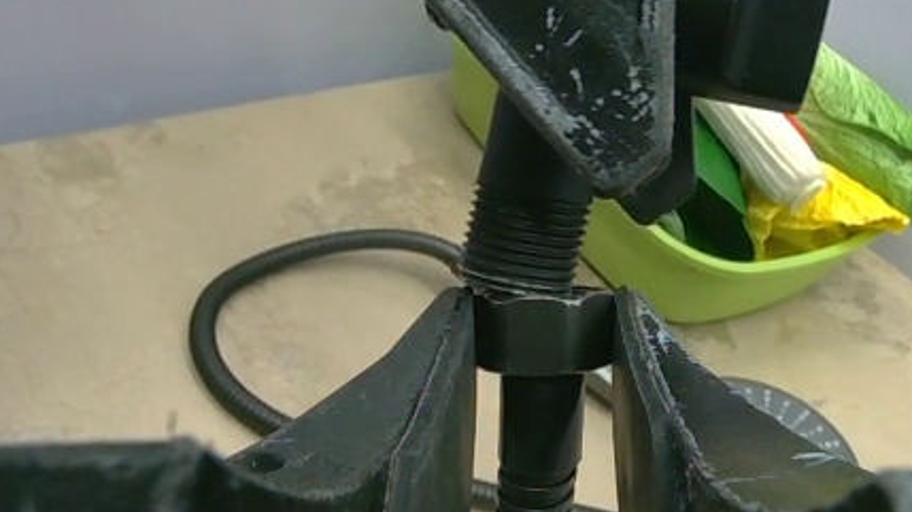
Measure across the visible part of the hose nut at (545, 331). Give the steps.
True span ≈ 1.2 cm
Opposite edges: (544, 297), (547, 374)
Span in pixels = √((547 − 544)² + (374 − 297)²) = 77 px
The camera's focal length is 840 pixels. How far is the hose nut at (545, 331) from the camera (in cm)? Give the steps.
Distance from the camera = focal length × true span ÷ span in pixels = 840 × 1.2 ÷ 77 = 13.1 cm
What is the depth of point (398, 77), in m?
0.763
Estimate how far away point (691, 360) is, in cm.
10.9
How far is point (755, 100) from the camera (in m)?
0.129
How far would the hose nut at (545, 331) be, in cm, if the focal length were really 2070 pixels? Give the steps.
Distance from the camera = focal length × true span ÷ span in pixels = 2070 × 1.2 ÷ 77 = 32.3 cm
